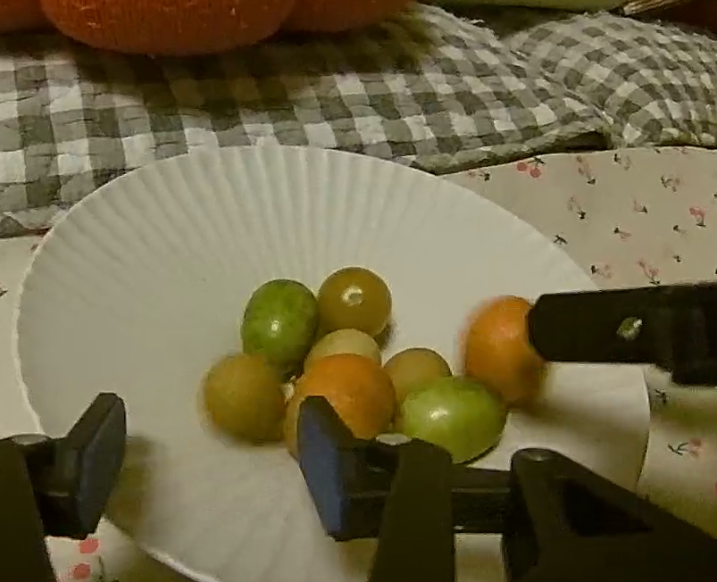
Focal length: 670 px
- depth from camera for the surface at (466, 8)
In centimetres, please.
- Looks like 57.4 cm.
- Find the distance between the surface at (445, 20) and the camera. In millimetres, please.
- I'd estimate 468 mm.
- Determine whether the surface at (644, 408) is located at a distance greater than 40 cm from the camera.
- no
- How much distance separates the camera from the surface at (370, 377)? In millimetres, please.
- It's roughly 194 mm from the lens.
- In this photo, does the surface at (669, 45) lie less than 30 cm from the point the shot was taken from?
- no
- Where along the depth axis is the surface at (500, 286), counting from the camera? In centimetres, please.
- It's about 26.9 cm away.
